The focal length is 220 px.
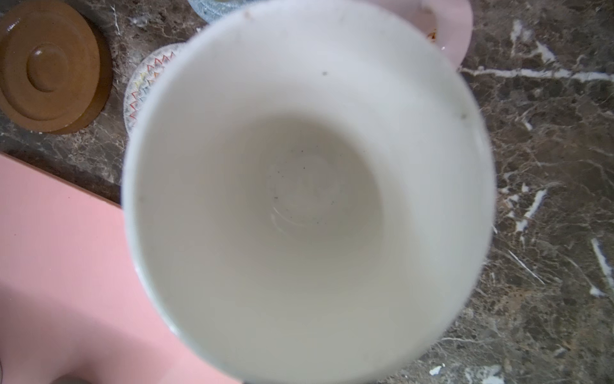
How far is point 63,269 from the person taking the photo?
20.5 cm

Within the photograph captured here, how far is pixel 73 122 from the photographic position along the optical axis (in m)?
0.191

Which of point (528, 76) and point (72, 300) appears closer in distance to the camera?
point (528, 76)

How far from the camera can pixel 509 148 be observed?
18.1 centimetres

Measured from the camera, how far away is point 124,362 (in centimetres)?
20.5

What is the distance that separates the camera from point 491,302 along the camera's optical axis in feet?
0.611

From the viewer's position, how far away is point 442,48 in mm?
92

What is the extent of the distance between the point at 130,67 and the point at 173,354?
0.251m

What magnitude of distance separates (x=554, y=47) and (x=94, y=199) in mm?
418

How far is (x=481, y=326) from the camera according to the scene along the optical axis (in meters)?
0.187

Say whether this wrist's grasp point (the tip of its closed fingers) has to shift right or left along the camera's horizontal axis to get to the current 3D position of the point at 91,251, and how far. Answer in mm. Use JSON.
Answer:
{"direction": "left", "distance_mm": 204}

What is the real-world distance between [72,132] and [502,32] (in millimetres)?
389

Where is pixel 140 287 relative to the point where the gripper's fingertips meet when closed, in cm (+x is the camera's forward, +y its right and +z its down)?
(10.6, -15.5, 3.4)

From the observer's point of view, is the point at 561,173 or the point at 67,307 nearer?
the point at 561,173

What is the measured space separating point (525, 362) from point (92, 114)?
17.13 inches

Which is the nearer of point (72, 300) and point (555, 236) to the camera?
point (555, 236)

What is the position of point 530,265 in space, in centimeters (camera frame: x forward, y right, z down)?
(18.3, 19.1, 6.0)

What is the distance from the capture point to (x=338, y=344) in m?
0.057

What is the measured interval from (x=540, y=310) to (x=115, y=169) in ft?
1.303

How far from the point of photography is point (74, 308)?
20.6 centimetres

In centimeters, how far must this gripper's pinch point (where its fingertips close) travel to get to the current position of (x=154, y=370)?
21.0

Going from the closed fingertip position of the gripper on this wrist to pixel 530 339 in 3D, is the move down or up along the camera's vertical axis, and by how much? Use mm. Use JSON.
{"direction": "down", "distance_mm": 69}

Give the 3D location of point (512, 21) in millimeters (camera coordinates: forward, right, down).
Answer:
(178, 171, -131)

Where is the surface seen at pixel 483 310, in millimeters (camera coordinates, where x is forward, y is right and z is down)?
(187, 154, 97)

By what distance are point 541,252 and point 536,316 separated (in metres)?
0.052
